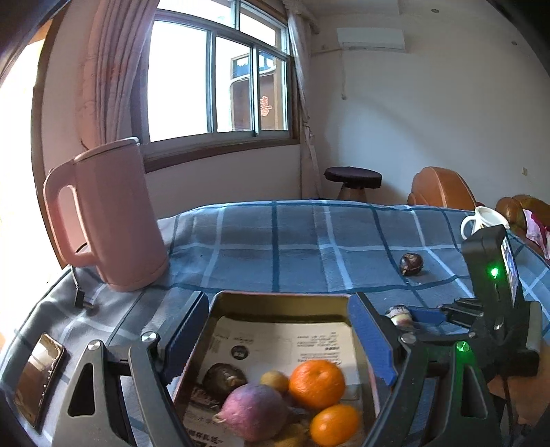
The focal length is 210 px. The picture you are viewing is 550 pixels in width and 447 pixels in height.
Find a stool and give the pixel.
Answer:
[354, 175]

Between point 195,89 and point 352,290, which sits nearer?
point 352,290

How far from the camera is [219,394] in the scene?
135mm

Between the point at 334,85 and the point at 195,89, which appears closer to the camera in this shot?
the point at 195,89

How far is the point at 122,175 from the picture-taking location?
23.2cm

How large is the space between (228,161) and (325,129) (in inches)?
60.78

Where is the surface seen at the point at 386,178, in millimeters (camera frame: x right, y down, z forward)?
(1318, -702, 2224)

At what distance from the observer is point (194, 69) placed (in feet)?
3.289

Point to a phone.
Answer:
(38,371)

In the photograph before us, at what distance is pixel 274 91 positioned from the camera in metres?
1.871

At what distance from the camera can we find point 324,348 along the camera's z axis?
7.76 inches

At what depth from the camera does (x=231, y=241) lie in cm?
37.4

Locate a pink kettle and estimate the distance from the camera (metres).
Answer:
[106,216], 0.229 metres

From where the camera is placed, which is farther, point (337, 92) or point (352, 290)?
point (337, 92)

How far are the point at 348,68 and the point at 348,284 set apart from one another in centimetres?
268.2

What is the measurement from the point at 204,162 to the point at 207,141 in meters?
0.173

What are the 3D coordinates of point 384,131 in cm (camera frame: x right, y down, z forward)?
(124.6, -121.6, 199.2)

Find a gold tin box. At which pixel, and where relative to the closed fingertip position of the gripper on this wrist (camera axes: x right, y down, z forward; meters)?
(281,297), offset (0.005, 0.029, 0.086)

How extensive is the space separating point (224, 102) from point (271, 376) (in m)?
1.714

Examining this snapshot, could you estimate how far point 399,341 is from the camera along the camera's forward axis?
2.70 inches

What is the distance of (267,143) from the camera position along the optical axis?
5.829ft

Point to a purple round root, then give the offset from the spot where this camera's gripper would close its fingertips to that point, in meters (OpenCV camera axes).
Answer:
[254,415], offset (-0.014, 0.082, -0.030)
